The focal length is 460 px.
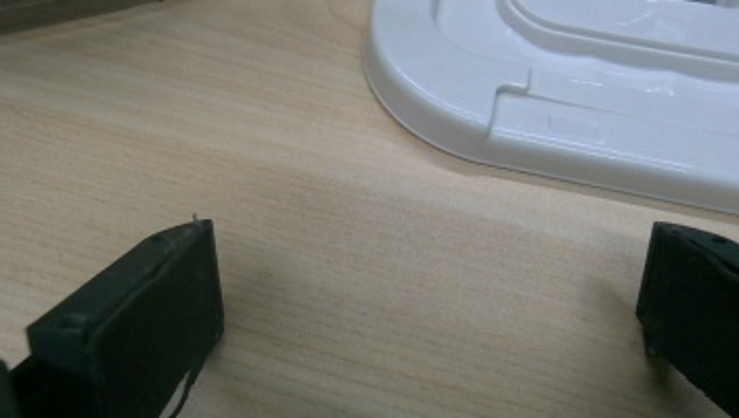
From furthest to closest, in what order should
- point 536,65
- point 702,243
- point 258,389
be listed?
point 536,65
point 258,389
point 702,243

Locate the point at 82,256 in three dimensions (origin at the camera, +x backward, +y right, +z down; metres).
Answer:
(-0.107, -0.066, 0.011)

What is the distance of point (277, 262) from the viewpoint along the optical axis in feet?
0.342

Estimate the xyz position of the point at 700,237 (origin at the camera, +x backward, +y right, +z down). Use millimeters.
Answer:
(-71, 54, 5)

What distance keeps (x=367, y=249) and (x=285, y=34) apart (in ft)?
0.247

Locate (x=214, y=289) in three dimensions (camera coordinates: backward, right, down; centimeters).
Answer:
(-8.0, -2.7, 1.4)

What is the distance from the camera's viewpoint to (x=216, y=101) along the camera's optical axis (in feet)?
0.418

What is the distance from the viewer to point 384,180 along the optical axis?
0.113 metres

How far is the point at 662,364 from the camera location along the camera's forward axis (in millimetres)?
90

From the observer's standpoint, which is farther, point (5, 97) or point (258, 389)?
point (5, 97)

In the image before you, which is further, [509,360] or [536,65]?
[536,65]

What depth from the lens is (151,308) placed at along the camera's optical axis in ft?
0.207

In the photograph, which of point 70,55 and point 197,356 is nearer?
point 197,356

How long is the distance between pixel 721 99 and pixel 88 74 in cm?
17.4

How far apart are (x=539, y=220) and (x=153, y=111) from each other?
10.5 centimetres

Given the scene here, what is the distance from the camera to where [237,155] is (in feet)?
0.389

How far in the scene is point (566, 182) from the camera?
11.1 centimetres

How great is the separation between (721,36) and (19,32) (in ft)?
0.665

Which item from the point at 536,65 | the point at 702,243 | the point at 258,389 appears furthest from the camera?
the point at 536,65

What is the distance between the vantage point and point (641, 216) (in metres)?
0.106

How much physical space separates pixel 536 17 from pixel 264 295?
0.102 m

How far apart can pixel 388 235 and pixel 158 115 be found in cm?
7.2

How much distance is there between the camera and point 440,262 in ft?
0.337
